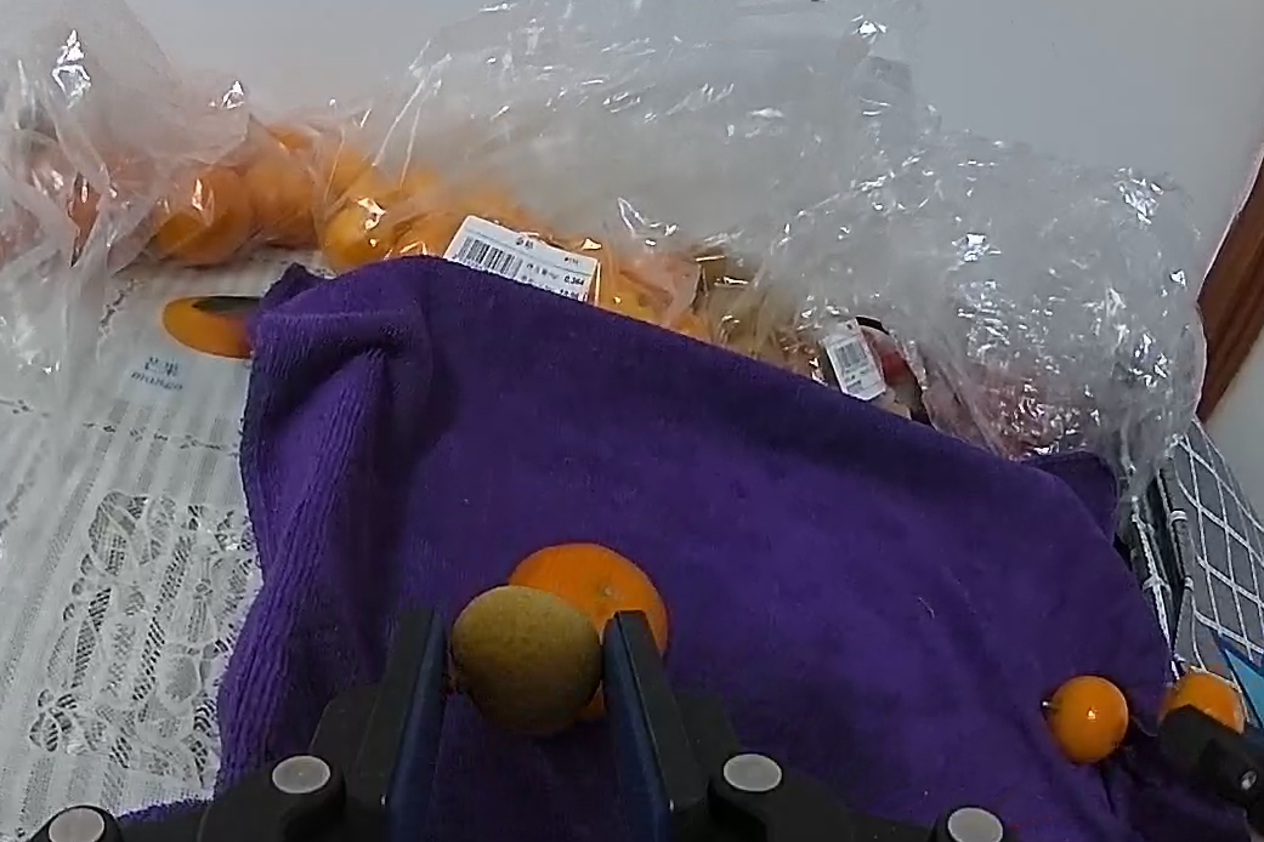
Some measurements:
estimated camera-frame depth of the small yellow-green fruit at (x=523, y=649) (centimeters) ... 11.7
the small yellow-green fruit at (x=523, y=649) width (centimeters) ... 2.6
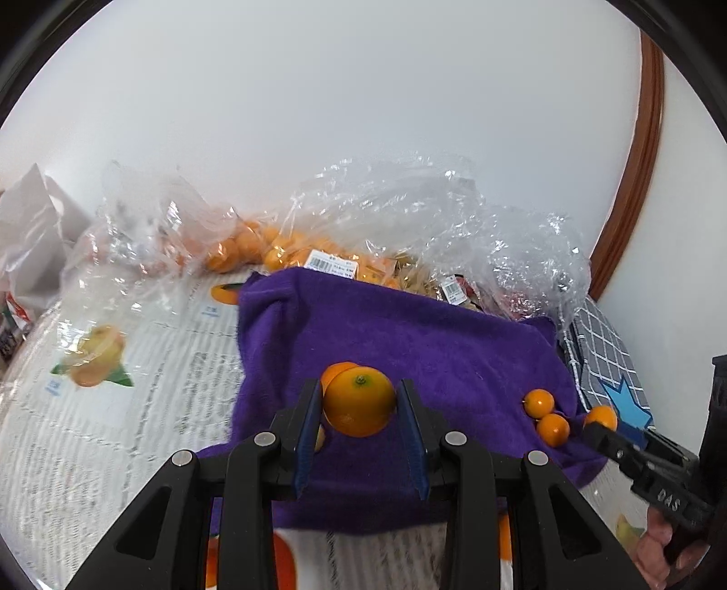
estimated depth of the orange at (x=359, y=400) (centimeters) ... 11.4
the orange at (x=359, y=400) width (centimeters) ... 3.1
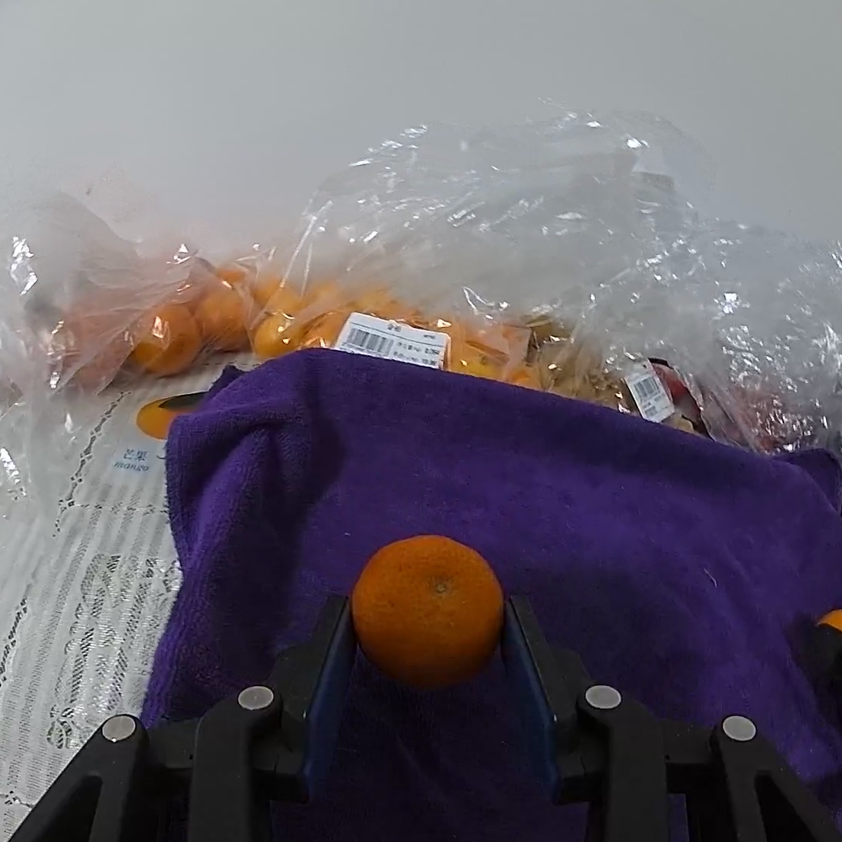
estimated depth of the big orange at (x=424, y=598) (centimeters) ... 10.7
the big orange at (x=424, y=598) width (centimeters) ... 3.6
